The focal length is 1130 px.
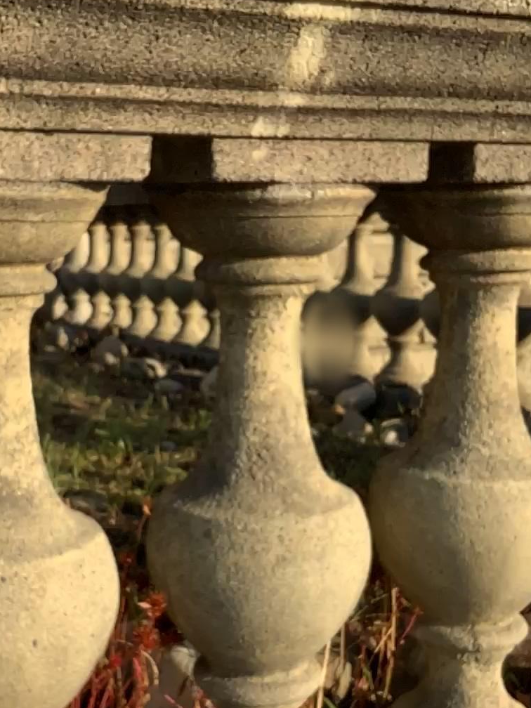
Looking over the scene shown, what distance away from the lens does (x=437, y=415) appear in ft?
3.71

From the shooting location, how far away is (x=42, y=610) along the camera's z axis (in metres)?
0.83

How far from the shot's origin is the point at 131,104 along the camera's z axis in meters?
0.79

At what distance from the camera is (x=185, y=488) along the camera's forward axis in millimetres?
995

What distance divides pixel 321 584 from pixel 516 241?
368mm

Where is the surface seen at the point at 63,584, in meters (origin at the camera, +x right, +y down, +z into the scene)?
(-0.15, 0.17, 0.84)

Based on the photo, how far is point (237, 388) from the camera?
3.19 ft

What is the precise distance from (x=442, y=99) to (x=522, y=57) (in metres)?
0.07

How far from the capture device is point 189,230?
958mm

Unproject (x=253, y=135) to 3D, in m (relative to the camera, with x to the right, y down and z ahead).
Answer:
(-0.01, -0.16, 0.86)

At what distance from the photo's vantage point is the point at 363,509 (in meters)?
1.17

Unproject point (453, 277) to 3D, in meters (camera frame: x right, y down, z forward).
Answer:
(0.18, -0.07, 1.10)

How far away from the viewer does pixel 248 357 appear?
3.15 ft

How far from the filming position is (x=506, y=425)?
1.13 meters
